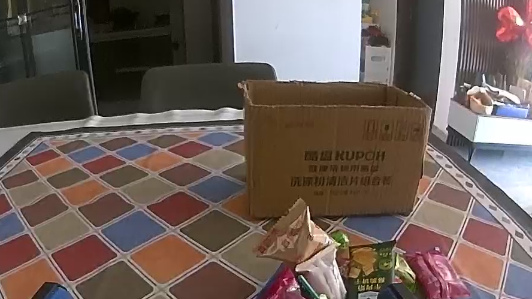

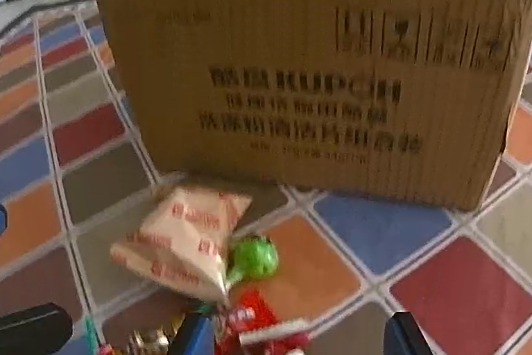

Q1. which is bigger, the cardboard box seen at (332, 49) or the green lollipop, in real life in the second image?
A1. cardboard box

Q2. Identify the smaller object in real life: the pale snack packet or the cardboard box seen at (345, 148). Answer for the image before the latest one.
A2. pale snack packet

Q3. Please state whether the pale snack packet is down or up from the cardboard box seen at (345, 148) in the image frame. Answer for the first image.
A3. down

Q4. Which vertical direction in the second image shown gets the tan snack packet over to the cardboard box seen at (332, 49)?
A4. up

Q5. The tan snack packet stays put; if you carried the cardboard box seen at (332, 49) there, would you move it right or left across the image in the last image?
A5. left

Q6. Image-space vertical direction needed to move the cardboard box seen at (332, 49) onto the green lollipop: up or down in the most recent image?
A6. down

